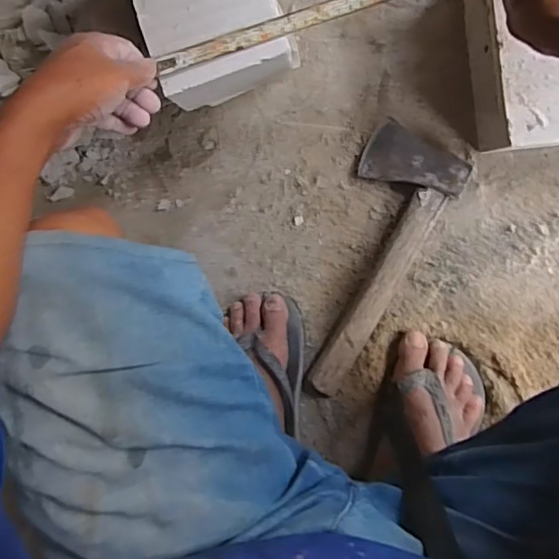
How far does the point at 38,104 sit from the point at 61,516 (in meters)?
0.280

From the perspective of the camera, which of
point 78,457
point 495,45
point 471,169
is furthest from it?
point 471,169

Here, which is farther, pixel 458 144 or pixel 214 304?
pixel 458 144

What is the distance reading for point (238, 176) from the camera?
2.197 ft

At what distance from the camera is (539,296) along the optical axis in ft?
2.124

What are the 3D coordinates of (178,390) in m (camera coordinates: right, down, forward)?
(-0.071, 0.073, 0.391)

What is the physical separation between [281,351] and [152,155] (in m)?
0.285

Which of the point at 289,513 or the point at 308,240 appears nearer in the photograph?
the point at 289,513

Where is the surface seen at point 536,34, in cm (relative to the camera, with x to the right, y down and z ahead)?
(18.1, -17.5, 39.0)

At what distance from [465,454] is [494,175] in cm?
32.7

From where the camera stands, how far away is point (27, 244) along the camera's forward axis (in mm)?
334

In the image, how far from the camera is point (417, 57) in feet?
2.052

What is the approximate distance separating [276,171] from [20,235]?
1.253 ft

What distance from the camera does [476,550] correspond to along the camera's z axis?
410 millimetres

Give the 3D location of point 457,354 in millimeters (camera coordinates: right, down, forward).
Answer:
(190, 76, 647)

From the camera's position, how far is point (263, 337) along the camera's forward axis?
64.4cm

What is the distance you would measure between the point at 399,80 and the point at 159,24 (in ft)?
0.992

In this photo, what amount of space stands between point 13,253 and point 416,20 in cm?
51.8

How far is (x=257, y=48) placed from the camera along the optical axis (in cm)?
45.5

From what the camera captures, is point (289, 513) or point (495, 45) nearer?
point (289, 513)

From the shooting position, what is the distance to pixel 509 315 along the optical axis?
25.47 inches

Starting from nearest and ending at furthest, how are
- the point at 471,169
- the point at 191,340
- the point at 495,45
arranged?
1. the point at 191,340
2. the point at 495,45
3. the point at 471,169

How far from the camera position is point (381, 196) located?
657 mm
